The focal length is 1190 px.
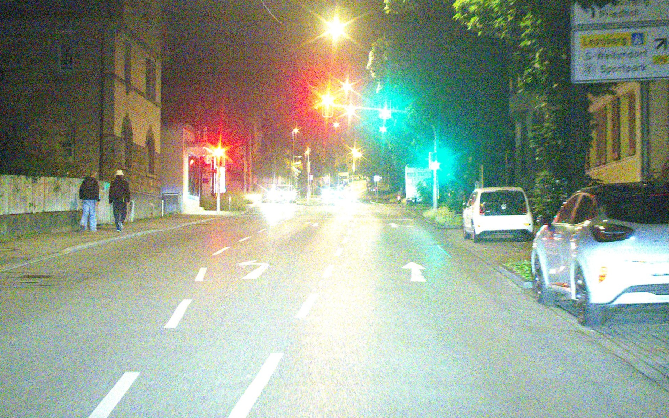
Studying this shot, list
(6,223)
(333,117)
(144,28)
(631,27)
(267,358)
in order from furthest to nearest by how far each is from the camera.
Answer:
(333,117) → (144,28) → (6,223) → (631,27) → (267,358)

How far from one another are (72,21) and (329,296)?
1069 inches

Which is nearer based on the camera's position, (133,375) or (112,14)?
(133,375)

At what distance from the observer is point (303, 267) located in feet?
72.4

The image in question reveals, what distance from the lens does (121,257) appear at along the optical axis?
2459cm

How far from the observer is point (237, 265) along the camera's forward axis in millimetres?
22797

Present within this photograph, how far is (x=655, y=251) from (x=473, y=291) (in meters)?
5.66

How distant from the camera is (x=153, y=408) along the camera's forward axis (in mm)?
8222

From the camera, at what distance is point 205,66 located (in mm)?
64987

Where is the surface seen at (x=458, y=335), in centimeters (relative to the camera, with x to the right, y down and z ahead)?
(130, 135, 1240)

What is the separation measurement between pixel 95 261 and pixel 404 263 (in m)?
6.09

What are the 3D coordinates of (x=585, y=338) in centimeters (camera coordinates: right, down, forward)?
(258, 136, 1220)

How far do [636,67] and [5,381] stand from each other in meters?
10.8

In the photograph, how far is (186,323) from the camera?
1313 centimetres

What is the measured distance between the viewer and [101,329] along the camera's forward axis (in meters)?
12.6

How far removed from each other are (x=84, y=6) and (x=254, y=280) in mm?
24407

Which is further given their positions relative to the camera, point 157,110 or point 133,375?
point 157,110

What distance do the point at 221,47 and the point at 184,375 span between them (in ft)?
184

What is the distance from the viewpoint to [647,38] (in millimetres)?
16965

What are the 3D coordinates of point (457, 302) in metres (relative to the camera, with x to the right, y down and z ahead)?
(1.67, 1.29, 15.91)

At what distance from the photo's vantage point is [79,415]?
8.02m

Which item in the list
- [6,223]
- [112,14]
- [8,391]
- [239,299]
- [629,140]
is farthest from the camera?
[112,14]

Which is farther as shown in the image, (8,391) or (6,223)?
(6,223)
